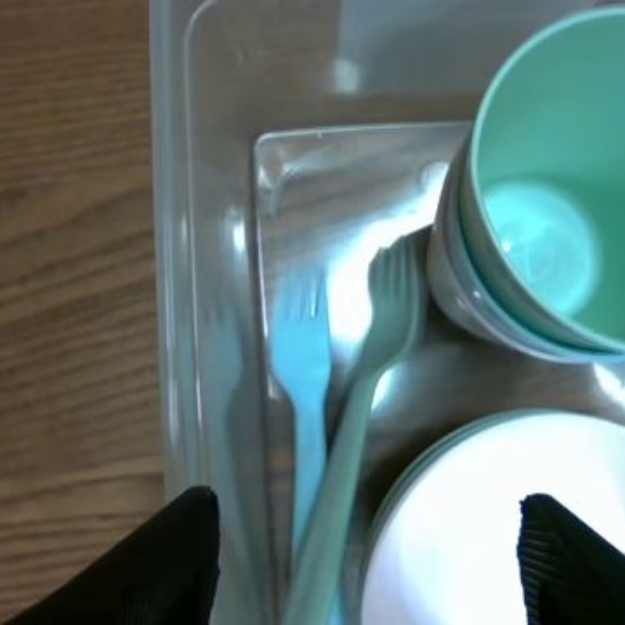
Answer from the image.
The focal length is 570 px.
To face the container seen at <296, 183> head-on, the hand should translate 1.3 inches left and 0.7 inches up.
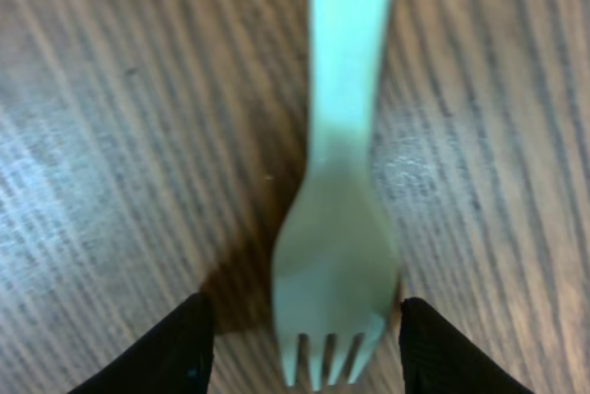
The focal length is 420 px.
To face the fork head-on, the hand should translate 0.3 inches right and 0.3 inches up.
